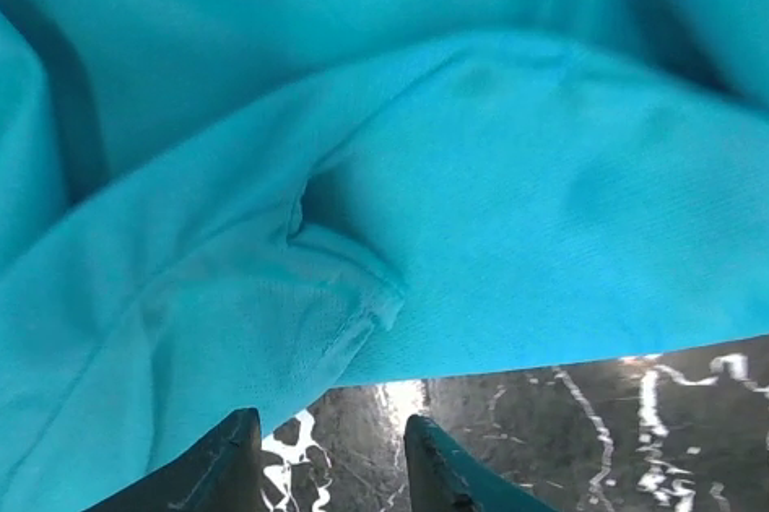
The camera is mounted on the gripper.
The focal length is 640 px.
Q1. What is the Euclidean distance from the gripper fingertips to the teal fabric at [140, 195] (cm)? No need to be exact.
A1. ~7 cm

